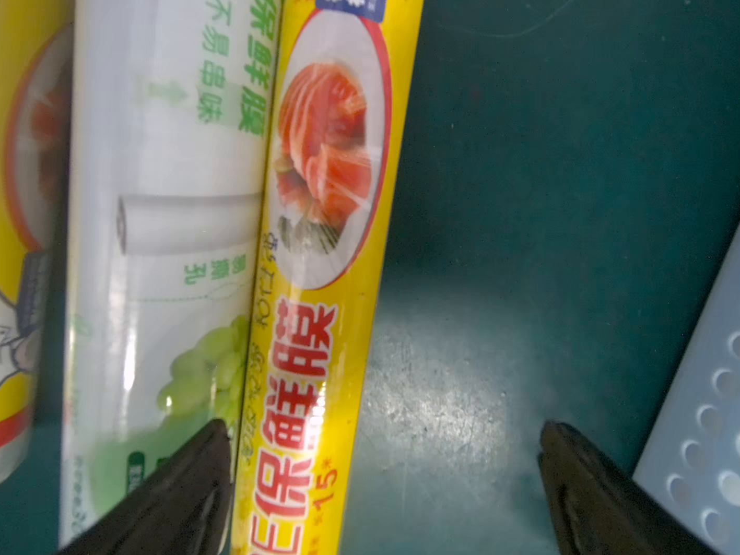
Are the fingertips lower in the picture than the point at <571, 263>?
Yes.
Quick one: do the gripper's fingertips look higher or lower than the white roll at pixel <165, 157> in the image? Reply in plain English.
The gripper's fingertips are lower in the image.
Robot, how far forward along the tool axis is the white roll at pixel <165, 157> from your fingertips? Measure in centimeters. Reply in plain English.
The axial distance from the jaws to the white roll at pixel <165, 157> is 2.0 cm.
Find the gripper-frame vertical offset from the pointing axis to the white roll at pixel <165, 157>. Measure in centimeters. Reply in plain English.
In the end effector's frame, the vertical correction needed to align with the white roll at pixel <165, 157> is 6.8 cm up.
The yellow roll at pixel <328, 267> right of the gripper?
no
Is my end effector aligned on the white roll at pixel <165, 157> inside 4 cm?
no
